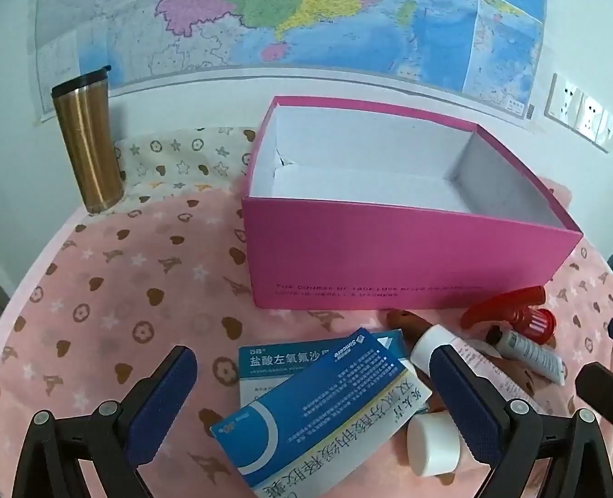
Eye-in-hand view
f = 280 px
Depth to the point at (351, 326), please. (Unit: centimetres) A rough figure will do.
21cm
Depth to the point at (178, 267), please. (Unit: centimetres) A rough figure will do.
25cm
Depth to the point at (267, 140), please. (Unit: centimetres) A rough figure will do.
26cm
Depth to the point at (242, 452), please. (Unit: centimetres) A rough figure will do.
10cm
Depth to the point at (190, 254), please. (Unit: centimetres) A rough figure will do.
26cm
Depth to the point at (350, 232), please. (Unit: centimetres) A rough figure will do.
17cm
